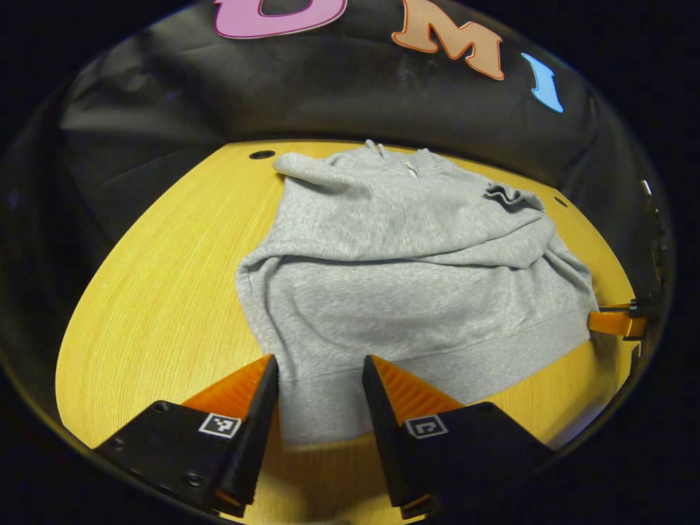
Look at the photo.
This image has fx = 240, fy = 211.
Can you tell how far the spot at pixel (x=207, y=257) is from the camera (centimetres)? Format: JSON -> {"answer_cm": 19.9}
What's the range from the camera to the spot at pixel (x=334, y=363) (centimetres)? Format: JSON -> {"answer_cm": 13.6}
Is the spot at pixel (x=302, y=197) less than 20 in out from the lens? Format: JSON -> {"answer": true}
